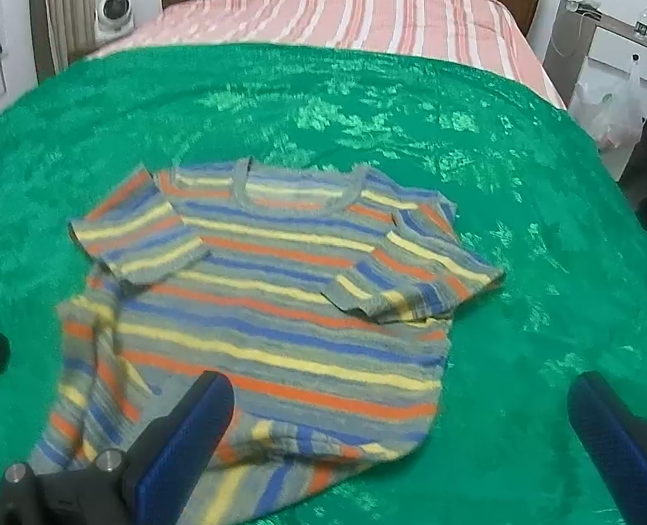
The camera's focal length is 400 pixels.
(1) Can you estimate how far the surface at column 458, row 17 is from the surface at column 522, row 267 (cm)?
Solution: 126.8cm.
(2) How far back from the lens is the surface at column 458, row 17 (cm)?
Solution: 121.1cm.
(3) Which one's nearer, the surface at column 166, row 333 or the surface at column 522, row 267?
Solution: The surface at column 166, row 333.
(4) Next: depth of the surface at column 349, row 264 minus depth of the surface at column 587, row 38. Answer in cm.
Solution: -75.0cm.
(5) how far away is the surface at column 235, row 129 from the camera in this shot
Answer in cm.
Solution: 61.4cm.
